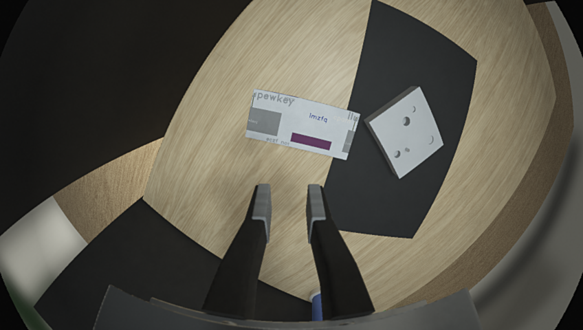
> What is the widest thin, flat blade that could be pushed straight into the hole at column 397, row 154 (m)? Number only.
0.014
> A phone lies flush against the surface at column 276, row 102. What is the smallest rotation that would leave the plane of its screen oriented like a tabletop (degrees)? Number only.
0
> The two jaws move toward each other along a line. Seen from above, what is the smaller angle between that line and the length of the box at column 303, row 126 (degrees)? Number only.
12
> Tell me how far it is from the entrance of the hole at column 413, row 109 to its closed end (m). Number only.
0.004
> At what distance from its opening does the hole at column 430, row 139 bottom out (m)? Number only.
0.003
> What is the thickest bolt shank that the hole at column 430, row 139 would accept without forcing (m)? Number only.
0.017
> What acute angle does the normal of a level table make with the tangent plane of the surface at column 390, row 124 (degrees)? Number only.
90
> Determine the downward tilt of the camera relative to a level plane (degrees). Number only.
69
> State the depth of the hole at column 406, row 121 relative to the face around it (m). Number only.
0.014
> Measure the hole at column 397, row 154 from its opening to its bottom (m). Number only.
0.010
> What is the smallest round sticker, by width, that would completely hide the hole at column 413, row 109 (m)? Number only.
0.010
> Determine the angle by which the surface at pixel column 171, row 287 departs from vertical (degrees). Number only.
0
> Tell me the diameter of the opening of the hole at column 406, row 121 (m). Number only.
0.016
